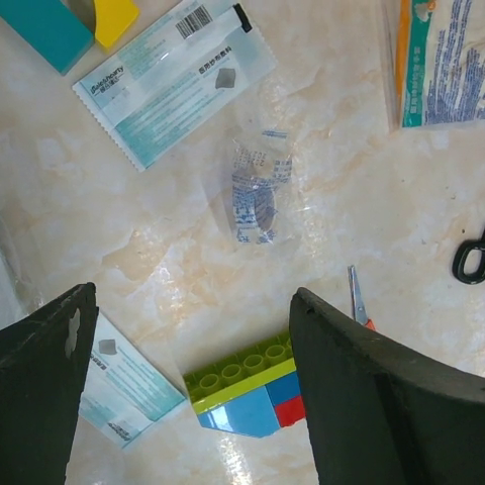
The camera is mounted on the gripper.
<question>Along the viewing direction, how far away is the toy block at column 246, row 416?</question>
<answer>about 28.2 cm</answer>
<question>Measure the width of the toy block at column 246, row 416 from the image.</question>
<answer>about 3.8 cm</answer>
